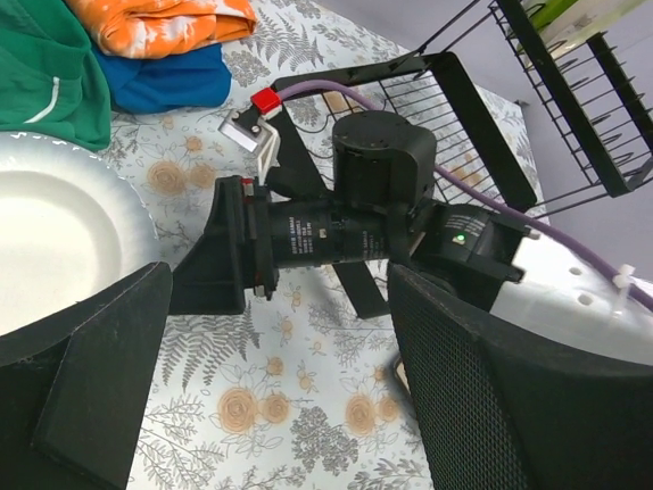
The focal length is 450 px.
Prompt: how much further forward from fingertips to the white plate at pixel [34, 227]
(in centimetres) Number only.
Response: 15.5

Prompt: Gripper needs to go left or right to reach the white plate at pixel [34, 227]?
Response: left

